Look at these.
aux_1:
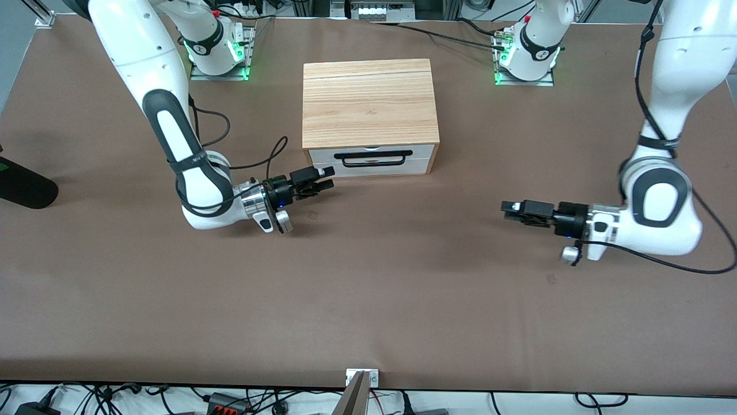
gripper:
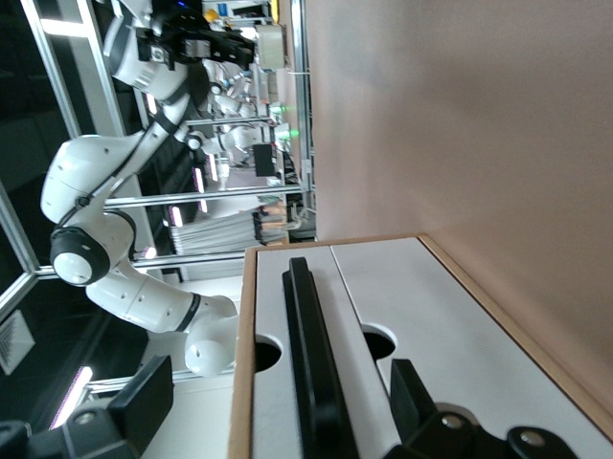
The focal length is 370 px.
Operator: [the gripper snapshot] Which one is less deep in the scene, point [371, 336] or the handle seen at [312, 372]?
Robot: The handle seen at [312, 372]
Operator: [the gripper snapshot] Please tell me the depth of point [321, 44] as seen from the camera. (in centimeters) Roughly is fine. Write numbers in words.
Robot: Ninety-nine centimetres
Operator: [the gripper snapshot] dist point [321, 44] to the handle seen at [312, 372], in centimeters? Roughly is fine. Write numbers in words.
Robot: Ninety-eight centimetres
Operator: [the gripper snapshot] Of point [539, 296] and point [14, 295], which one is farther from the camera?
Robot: Point [14, 295]
